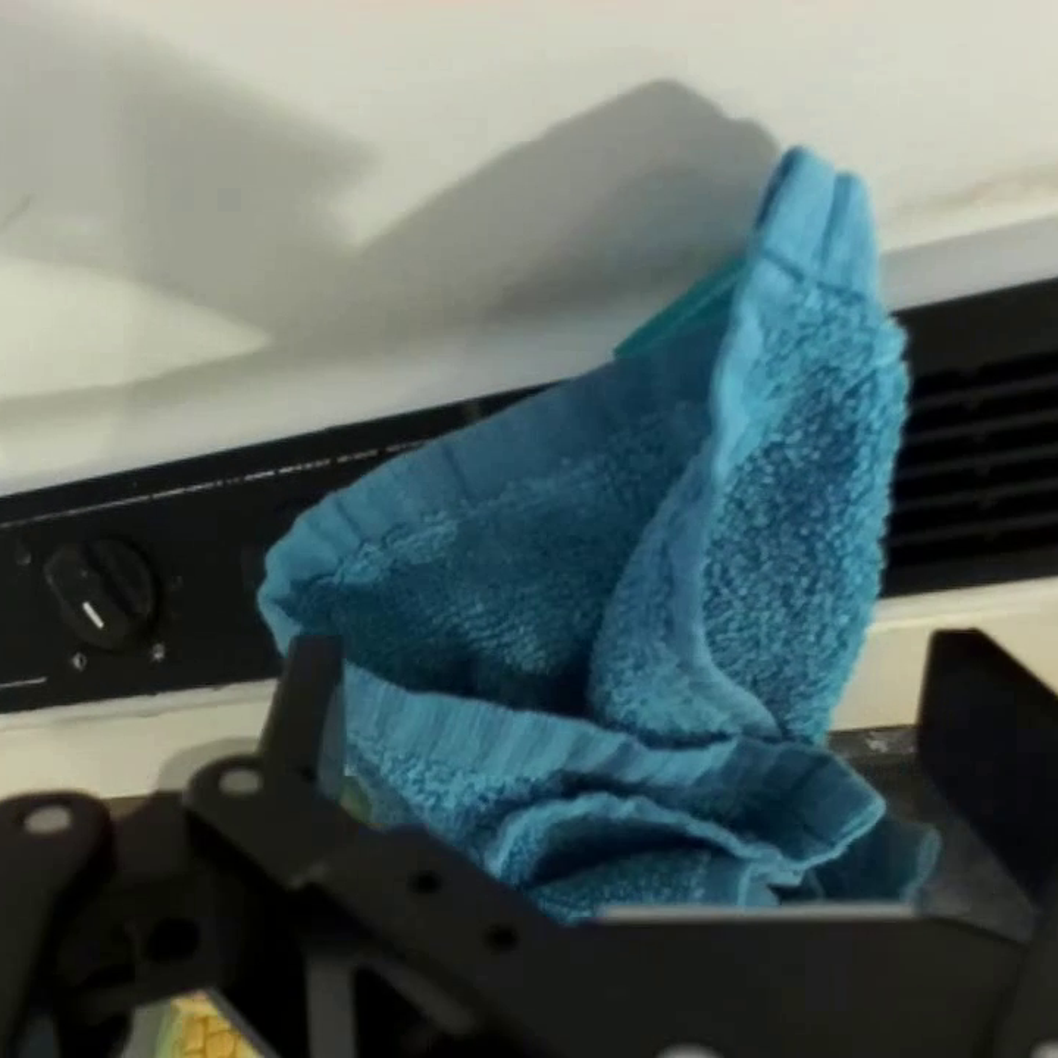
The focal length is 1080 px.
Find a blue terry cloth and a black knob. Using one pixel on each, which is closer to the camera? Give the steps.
Blue terry cloth: pixel (588, 578), depth ≈ 20.1 cm
Black knob: pixel (99, 578), depth ≈ 23.7 cm
Compare the depths: 20.1 < 23.7
Closer: blue terry cloth
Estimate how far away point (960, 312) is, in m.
0.184
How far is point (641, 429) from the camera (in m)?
0.194
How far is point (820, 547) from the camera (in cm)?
18.0
